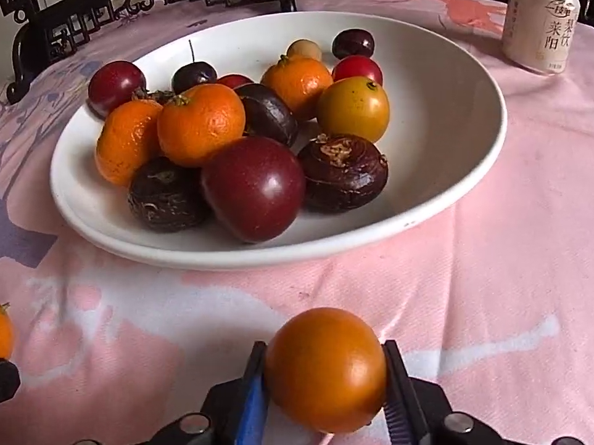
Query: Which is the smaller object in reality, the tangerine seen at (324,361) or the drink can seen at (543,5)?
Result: tangerine
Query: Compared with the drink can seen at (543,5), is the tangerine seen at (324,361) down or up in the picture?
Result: down
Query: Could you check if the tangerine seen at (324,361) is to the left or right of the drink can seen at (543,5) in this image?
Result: left
